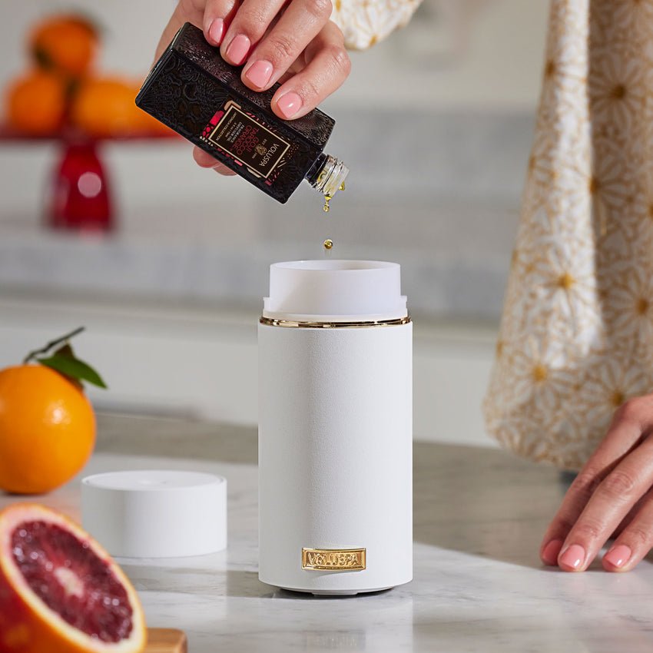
Which sits in front relative to the camera, the surface at (601, 403) or the diffuser base? the diffuser base
Compute the depth of the dark fragrance oil bottle in camera coordinates. A rough figure will do. 93 centimetres
Checking: how far is the surface at (561, 548) from my camera right now? A rough figure will do. 98 centimetres
Need depth of the gold band on diffuser at (334, 324) from the camera. A rough figure will do. 89 centimetres
how about the white ultrasonic diffuser at (334, 428), is it farther than 40 centimetres from the camera yes
